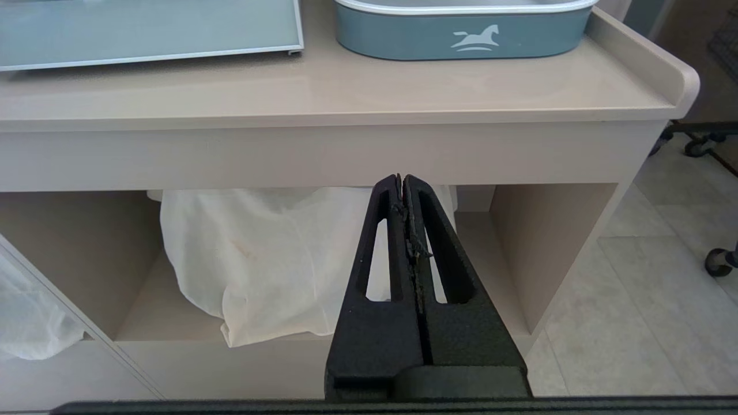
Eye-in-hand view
Question: So how far away from us is the white cloth @ (x=259, y=260) in this picture?
Answer: 667 millimeters

Question: Give the depth of the spot at pixel (x=82, y=173) relative to the camera.
Answer: 423 millimeters

Question: So how far away from us is the spot at pixel (x=615, y=74) in this picture?
Answer: 416 millimeters

Question: Range to the spot at pixel (x=232, y=245)?
Answer: 654 millimeters

Question: From the camera, how far is the spot at pixel (x=609, y=263)?
Answer: 1316 millimeters

Question: How long would a straight line from the spot at pixel (x=162, y=359) to the spot at pixel (x=609, y=263) be?
Answer: 1407 millimeters

Question: I want to know how far the spot at pixel (x=162, y=359) is from the camera.
Answer: 772 millimeters

